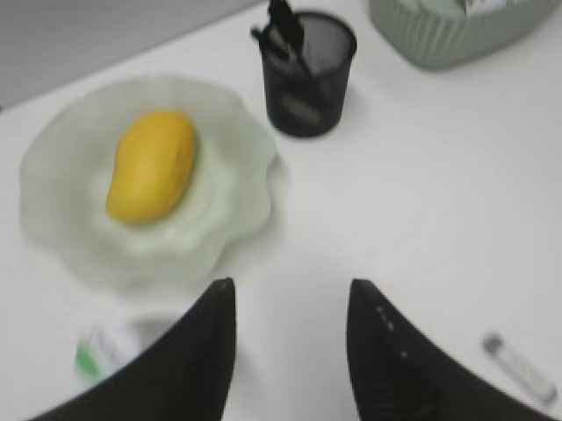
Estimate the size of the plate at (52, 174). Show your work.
True span ≈ 19.7 cm
Opposite edges: (66, 263), (237, 95)
Span in the image = √((237 − 66)² + (263 − 95)²) = 240 px
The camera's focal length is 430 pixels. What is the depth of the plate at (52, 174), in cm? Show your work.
Distance from the camera = focal length × true span ÷ span in the image = 430 × 19.7 ÷ 240 = 35.3 cm
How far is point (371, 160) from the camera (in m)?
0.417
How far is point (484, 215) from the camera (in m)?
0.390
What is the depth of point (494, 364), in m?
0.336
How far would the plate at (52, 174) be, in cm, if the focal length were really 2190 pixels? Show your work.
Distance from the camera = focal length × true span ÷ span in the image = 2190 × 19.7 ÷ 240 = 179.8 cm
